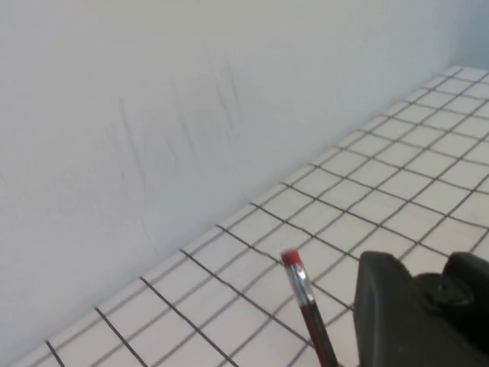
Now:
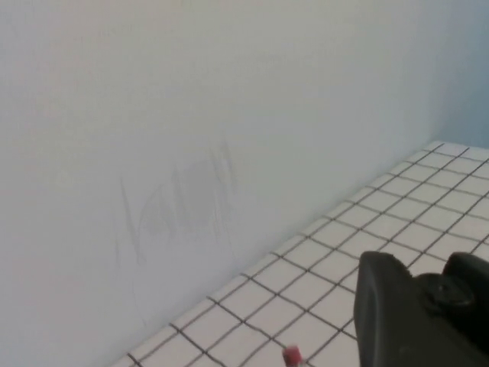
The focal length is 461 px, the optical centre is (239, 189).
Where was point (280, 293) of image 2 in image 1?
[287, 221]
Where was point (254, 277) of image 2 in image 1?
[262, 206]
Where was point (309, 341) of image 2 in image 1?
[315, 265]
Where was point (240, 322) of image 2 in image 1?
[247, 247]
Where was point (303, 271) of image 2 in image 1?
[312, 200]
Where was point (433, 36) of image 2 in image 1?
out of view
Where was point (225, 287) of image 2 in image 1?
[234, 215]
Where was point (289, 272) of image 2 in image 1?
[297, 201]
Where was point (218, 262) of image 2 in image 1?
[226, 191]
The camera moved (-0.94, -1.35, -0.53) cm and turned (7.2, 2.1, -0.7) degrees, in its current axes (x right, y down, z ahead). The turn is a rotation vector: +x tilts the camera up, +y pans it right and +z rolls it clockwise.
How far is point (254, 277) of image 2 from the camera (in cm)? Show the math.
Match in image 1: (262, 206)
Lens distortion: small
With the camera's turn undone = (262, 206) rotated by (-7.2, -2.1, 0.7) degrees = (245, 265)
Shift in y = 265 − 277 = -12 px
Pixels from centre = 265 − 189 = 76 px
Depth = (focal length × move down − pixels from centre × move ahead) / shift = (461 × (-1.35) − 76 × (-0.53)) / (-12) = (-622.35 − (-40.28)) / (-12) = -582.07 / (-12) = 48.5 cm
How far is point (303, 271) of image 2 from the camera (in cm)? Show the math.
Match in image 1: (312, 200)
Lens distortion: small
With the camera's turn undone = (312, 200) rotated by (-7.2, -2.1, 0.7) degrees = (295, 259)
Shift in y = 259 − 271 = -12 px
Pixels from centre = 259 − 189 = 70 px
Depth = (focal length × move down − pixels from centre × move ahead) / shift = (461 × (-1.35) − 70 × (-0.53)) / (-12) = (-622.35 − (-37.1)) / (-12) = -585.25 / (-12) = 48.8 cm
